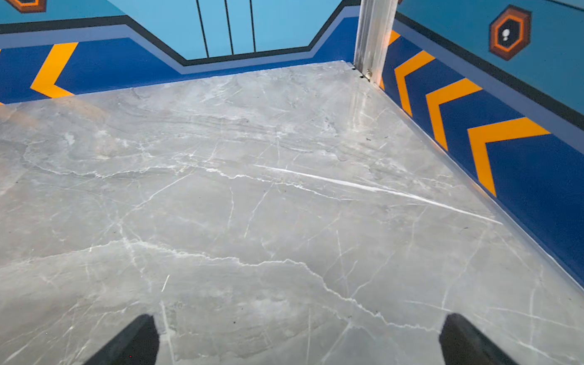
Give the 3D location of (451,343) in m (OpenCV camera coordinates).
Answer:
(0.051, 0.047, 0.089)

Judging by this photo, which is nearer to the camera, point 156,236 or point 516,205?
point 156,236

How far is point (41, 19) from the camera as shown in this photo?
345 mm

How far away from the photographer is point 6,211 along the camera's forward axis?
0.253m

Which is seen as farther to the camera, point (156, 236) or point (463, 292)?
point (156, 236)

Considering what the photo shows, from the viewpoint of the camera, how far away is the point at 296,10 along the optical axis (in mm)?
419

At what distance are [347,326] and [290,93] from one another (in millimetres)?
286

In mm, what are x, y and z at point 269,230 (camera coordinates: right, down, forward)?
(-18, 36, 238)

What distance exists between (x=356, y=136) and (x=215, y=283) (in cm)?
20.9

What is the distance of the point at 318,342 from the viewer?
0.598 ft

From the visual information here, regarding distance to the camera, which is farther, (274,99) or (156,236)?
(274,99)

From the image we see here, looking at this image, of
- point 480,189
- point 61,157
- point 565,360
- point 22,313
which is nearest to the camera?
point 565,360

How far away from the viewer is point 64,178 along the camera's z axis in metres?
0.279

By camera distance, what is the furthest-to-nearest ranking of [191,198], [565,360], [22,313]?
[191,198], [22,313], [565,360]

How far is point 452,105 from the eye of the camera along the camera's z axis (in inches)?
13.81

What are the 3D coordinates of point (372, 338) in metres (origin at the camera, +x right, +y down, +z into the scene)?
(0.052, 0.093, 0.183)

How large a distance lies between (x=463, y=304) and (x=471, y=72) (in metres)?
0.249

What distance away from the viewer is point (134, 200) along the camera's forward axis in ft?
0.854

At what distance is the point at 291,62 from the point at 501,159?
0.332 meters

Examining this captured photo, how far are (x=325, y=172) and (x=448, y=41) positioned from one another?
0.229 m

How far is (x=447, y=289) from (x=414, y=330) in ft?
0.135

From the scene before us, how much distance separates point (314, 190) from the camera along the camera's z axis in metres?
0.267

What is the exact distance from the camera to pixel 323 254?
22.3 centimetres
